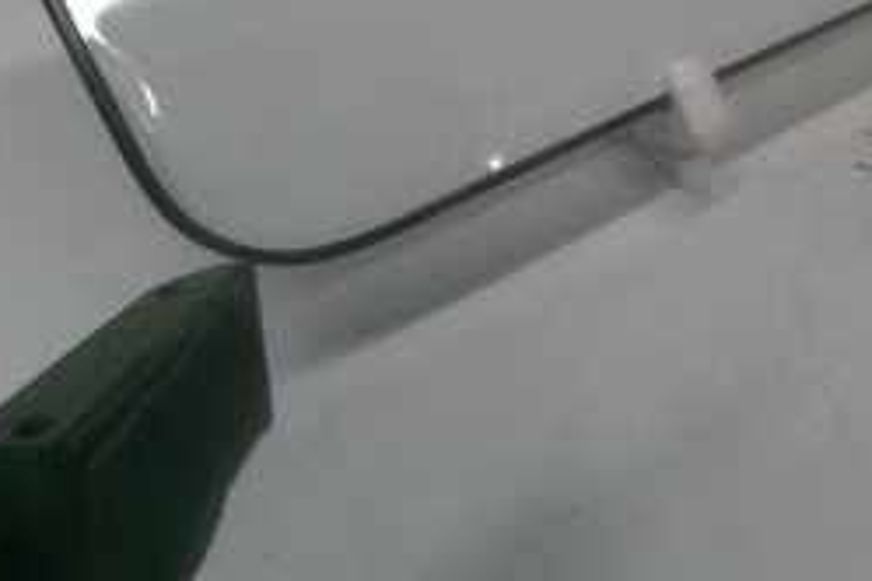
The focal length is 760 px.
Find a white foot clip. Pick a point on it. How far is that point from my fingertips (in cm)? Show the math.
Where the fingertips would meet: pixel (593, 295), depth ≈ 11.4 cm
White foot clip: pixel (681, 134), depth ≈ 19.6 cm
Ahead = object depth - fingertip depth = 19.6 - 11.4 = 8.2 cm
Right of the fingertips ≈ 2.9 cm
Down from the fingertips ≈ -3.6 cm
Distance = √(ahead² + right² + down²) = √(8.2² + 2.9² + (-3.6)²) = 9.4 cm
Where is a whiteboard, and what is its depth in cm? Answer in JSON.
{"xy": [372, 8], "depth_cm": 16.0}
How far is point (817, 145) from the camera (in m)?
0.221
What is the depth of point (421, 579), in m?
0.144
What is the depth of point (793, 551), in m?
0.146
